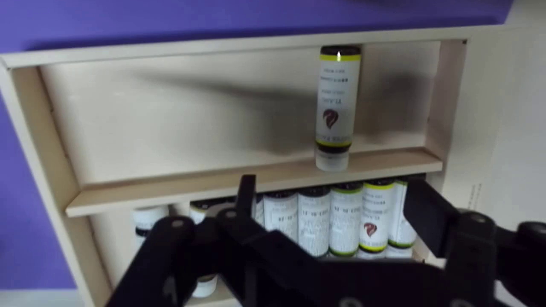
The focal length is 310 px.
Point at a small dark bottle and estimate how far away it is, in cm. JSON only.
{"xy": [337, 98], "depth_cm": 18.9}
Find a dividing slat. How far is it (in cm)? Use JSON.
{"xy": [170, 188], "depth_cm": 20.6}
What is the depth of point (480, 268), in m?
0.085
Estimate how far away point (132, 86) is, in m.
0.184
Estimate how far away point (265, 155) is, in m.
0.217
